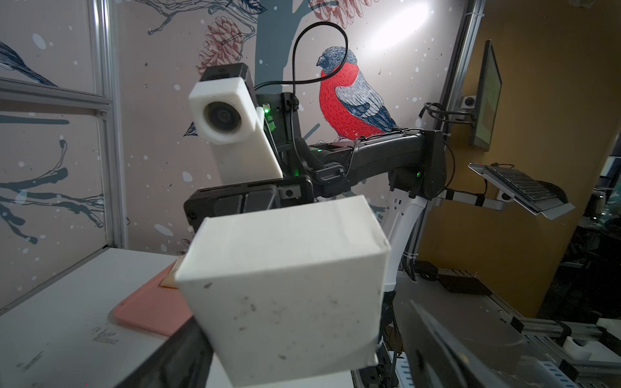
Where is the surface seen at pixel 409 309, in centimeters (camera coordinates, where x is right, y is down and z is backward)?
(4.2, 4.6, -9.0)

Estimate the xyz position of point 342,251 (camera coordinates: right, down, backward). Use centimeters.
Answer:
(1.1, 1.9, -7.1)

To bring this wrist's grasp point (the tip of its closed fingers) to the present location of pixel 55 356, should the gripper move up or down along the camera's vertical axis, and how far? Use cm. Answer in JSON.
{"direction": "down", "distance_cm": 22.3}

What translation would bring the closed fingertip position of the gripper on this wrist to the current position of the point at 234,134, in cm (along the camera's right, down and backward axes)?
(-4.8, -8.4, -4.5)

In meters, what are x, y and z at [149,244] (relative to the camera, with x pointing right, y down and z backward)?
(-0.558, 0.181, -0.763)

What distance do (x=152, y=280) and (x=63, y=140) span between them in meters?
0.40

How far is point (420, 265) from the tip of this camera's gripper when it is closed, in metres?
0.87

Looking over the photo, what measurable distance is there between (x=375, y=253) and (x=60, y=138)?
812 millimetres

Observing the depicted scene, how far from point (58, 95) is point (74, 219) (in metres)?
0.31

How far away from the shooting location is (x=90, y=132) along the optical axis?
61.5 centimetres

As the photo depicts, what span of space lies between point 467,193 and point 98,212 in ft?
3.90

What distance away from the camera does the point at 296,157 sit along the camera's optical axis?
0.878 feet

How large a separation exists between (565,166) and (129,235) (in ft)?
5.10

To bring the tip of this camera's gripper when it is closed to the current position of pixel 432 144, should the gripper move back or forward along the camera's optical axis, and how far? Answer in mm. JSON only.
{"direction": "forward", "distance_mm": 286}

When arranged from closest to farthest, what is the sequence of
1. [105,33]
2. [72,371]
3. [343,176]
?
[343,176], [72,371], [105,33]

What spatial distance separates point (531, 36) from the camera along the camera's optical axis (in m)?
0.68

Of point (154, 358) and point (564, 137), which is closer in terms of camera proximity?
point (154, 358)

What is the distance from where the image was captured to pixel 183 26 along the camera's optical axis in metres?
0.61

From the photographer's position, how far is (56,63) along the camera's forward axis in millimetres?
514

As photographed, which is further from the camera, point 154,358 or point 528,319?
point 528,319

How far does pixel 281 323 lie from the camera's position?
77 millimetres

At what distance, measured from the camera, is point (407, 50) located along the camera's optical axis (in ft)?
2.14

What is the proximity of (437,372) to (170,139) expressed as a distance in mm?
794

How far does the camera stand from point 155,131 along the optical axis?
670mm

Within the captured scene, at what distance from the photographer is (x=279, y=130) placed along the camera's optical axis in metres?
0.24

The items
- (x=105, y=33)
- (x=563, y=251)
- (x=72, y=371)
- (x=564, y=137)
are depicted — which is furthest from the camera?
(x=563, y=251)

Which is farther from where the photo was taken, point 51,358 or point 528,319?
point 528,319
